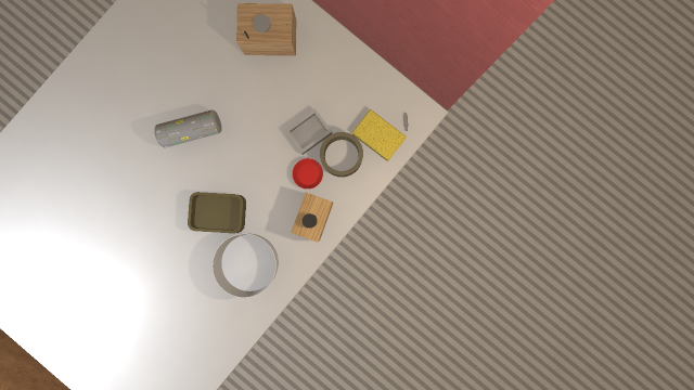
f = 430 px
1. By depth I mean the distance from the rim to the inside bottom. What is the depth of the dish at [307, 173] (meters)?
0.014 m
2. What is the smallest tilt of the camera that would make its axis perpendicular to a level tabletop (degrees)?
3 deg
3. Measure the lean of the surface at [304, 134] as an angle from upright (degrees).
90 deg
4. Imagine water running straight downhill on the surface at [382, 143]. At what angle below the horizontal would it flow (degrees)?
0 deg
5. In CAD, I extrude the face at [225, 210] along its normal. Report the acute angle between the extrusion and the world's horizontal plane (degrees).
90 deg
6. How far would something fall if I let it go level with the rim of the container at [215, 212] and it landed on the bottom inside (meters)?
0.025 m
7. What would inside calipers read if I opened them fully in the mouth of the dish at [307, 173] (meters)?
0.067 m
